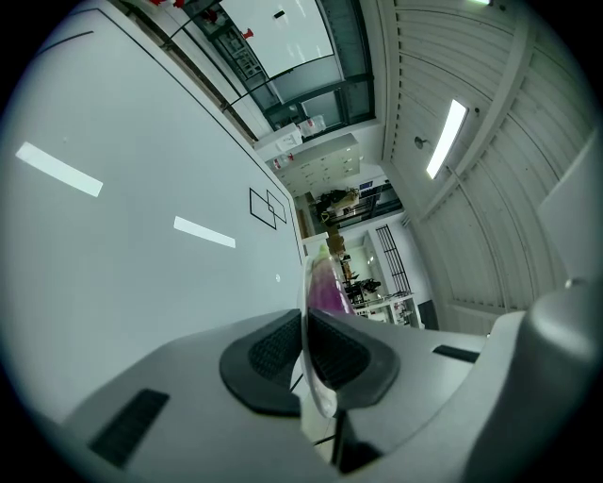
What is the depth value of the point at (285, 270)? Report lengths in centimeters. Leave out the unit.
31
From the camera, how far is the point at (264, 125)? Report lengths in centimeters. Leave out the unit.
214
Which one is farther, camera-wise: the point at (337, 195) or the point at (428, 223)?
point at (337, 195)
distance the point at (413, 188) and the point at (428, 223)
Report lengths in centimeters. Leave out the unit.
84
